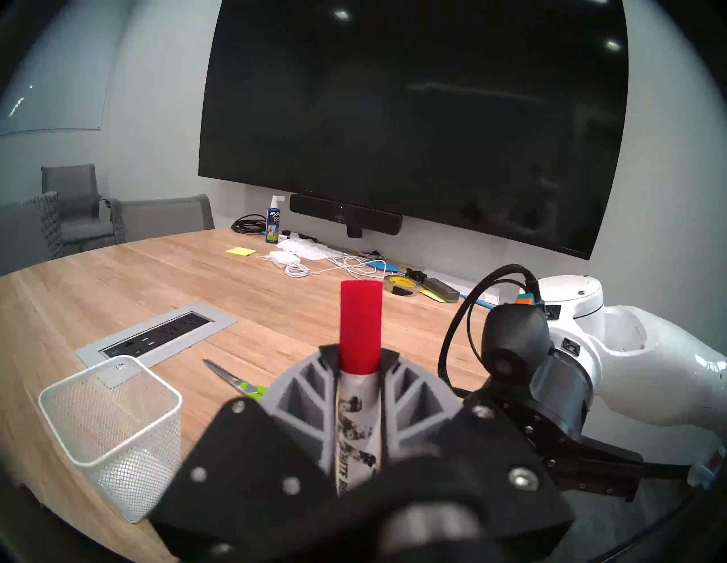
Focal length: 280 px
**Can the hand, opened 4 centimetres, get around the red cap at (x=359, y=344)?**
yes

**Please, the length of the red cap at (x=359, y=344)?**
roughly 3.7 centimetres

